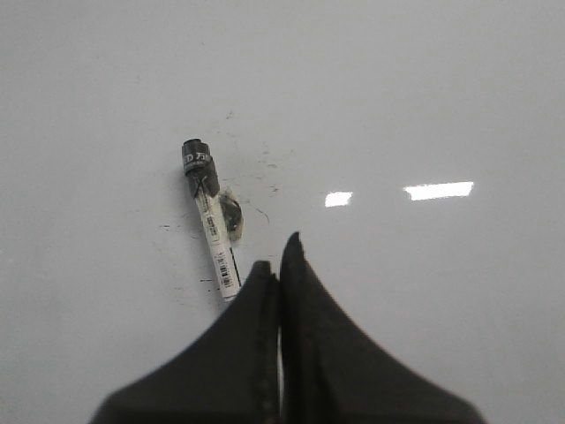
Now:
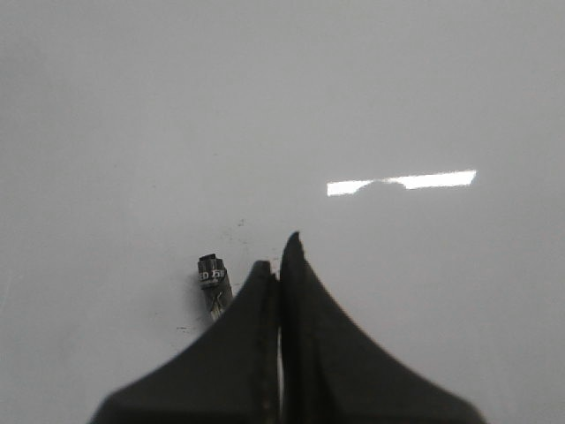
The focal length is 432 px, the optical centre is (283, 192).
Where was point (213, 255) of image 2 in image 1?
[198, 140]
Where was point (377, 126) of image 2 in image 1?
[374, 14]
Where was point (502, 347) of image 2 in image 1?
[513, 241]
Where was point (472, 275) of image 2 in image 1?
[478, 166]
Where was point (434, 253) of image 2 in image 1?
[437, 145]
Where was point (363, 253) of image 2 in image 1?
[360, 146]
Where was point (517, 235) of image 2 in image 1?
[525, 123]
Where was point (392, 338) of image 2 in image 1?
[392, 235]
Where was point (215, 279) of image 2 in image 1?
[200, 161]
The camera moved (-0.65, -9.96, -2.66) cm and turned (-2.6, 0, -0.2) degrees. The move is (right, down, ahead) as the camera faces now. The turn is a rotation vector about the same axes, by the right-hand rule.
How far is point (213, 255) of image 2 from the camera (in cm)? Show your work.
Same point in image 1: (198, 140)
Lens distortion: small
Corrected for the turn = (198, 140) rotated by (2.6, 0, 0.2) degrees = (198, 120)
Parallax in y = 120 - 255 = -135 px
Pixels from centre = 120 - 192 = -72 px
Depth = (focal length · move down - pixels from centre · move ahead) / parallax = (432 · (-9.96) - (-72) · (-2.66)) / (-135) = (-4302.72 - 191.52) / (-135) = -4494.24 / (-135) = 33.3 cm
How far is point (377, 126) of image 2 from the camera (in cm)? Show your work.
Same point in image 1: (374, 14)
Lens distortion: small
Corrected for the turn = (374, 14) rotated by (2.6, 0, 0.2) degrees = (376, -9)
Parallax in y = -9 - 126 = -135 px
Pixels from centre = -9 - 192 = -201 px
Depth = (focal length · move down - pixels from centre · move ahead) / parallax = (432 · (-9.96) - (-201) · (-2.66)) / (-135) = (-4302.72 - 534.66) / (-135) = -4837.38 / (-135) = 35.8 cm
